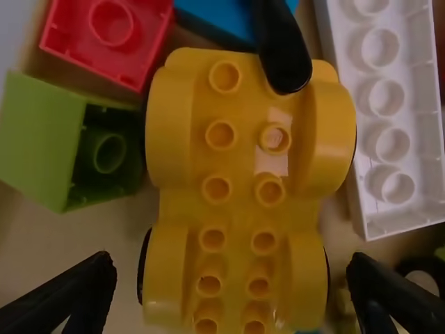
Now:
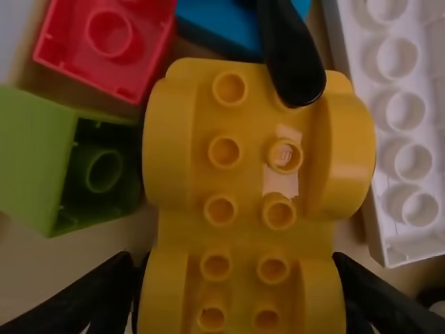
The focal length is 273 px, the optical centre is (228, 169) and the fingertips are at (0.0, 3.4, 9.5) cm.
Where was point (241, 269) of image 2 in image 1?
[236, 242]
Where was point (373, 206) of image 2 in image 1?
[355, 185]
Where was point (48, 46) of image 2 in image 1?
[54, 35]
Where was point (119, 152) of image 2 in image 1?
[123, 136]
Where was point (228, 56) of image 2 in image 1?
[224, 46]
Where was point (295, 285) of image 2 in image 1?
[284, 256]
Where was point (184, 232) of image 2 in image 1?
[183, 209]
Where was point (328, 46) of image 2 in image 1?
[317, 36]
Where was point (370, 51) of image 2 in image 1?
[356, 41]
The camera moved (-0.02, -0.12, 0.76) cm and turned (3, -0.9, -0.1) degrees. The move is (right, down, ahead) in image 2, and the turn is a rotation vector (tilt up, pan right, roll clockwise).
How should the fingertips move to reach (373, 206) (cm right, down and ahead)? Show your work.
Match in image 1: (355, 185)
Lens distortion: small
With the camera's turn undone = (355, 185) rotated by (-3, 0.9, 0.1) degrees = (361, 200)
Parallax in x = 361 − 373 = -12 px
Pixels from centre = 361 − 228 = 133 px
Depth = (focal length × move right − pixels from centre × move ahead) ÷ parallax = (273 × (-0.02) − 133 × 0.76) ÷ (-12) = (-5.46 − 101.08) ÷ (-12) = -106.54 ÷ (-12) = 8.9 cm
Right of the camera = (x − centre x) × depth ÷ focal length = (373 − 228) × 8.9 ÷ 273 = 4.7 cm
Down from the camera = (y − centre y) × depth ÷ focal length = (206 − 169) × 8.9 ÷ 273 = 1.2 cm
From the fingertips = (right, down, depth) − fingertips = (4.7, 1.2, 8.9) − (0.0, 3.4, 9.5) = (4.7, -2.2, -0.6) cm
Would the fingertips close on that exact spot? no
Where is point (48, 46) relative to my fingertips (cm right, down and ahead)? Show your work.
Match in image 1: (54, 35)
Lens distortion: small
With the camera's turn undone = (54, 35) rotated by (-3, 0.9, 0.1) degrees = (64, 53)
Parallax in x = 64 − 48 = 16 px
Pixels from centre = 64 − 228 = -164 px
Depth = (focal length × move right − pixels from centre × move ahead) ÷ parallax = (273 × (-0.02) − (-164) × 0.76) ÷ 16 = (-5.46 − (-124.64)) ÷ 16 = 119.18 ÷ 16 = 7.4 cm
Right of the camera = (x − centre x) × depth ÷ focal length = (48 − 228) × 7.4 ÷ 273 = -4.9 cm
Down from the camera = (y − centre y) × depth ÷ focal length = (46 − 169) × 7.4 ÷ 273 = -3.3 cm
From the fingertips = (right, down, depth) − fingertips = (-4.9, -3.3, 7.4) − (0.0, 3.4, 9.5) = (-4.9, -6.7, -2.1) cm
Would the fingertips close on that exact spot? no
